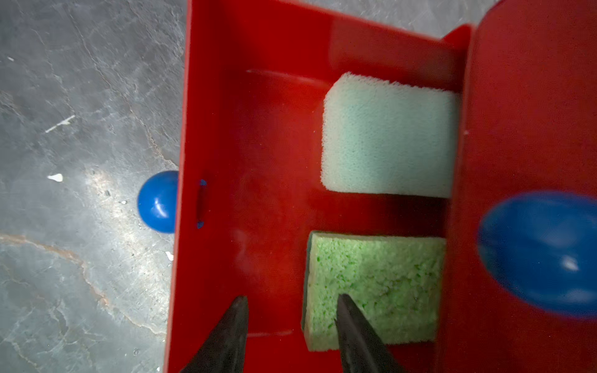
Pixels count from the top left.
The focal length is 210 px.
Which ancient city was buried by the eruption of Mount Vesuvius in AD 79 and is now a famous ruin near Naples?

Pompeii

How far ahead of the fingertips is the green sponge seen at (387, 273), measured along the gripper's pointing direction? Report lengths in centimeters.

4.3

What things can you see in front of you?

I can see a red drawer-like container with blue rounded knobs, a pale mint sponge and a green sponge inside it, and a grey marbled surface.

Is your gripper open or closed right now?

Open

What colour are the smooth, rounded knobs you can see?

Blue

